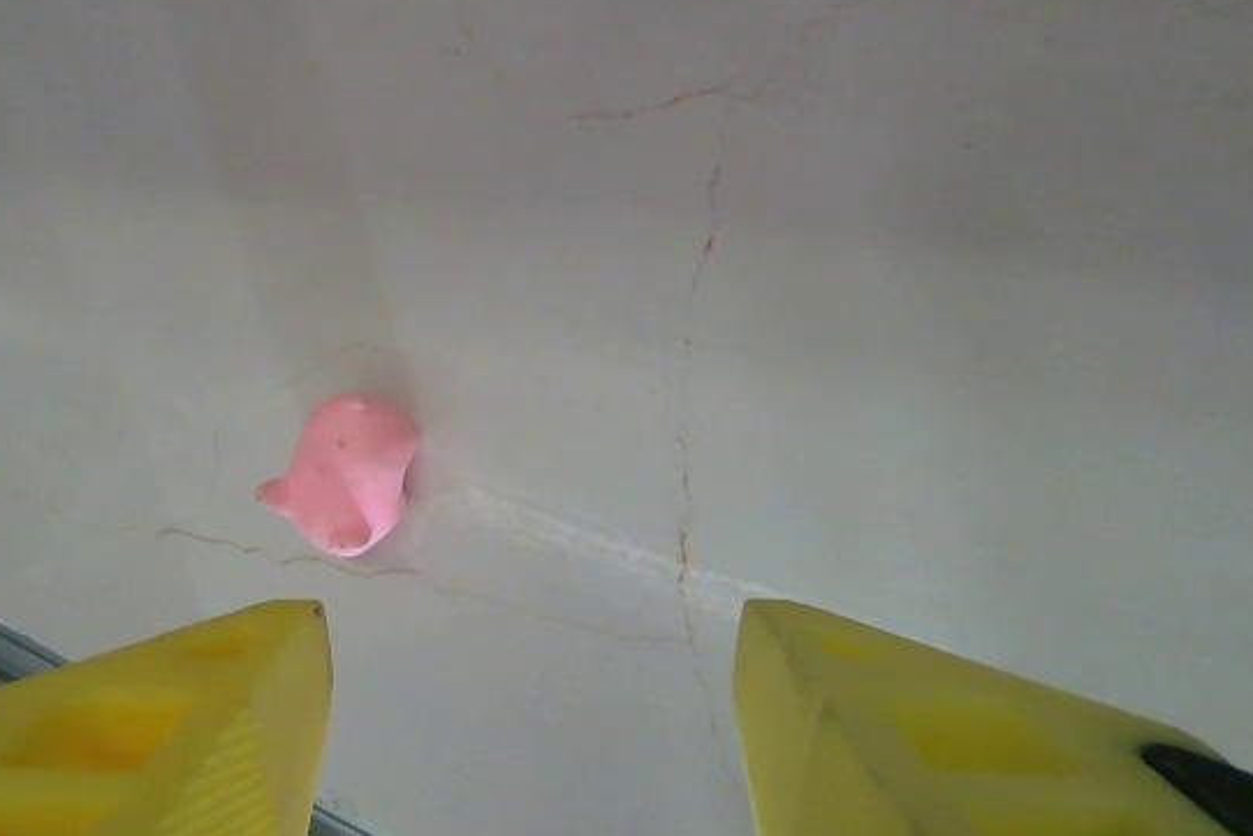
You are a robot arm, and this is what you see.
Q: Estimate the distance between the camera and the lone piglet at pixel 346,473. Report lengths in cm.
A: 23.2
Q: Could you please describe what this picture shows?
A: A camera above a robot gripper looks down at a pale, cracked-looking surface with a small object resting on it between and beyond the two jaws.
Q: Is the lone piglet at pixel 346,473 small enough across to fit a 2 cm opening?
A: no
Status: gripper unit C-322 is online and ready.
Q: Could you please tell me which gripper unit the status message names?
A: C-322
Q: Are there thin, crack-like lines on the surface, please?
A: Yes, there are several.
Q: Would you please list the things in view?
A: Pink pig-like toy, two yellow gripper jaws, pale marked surface
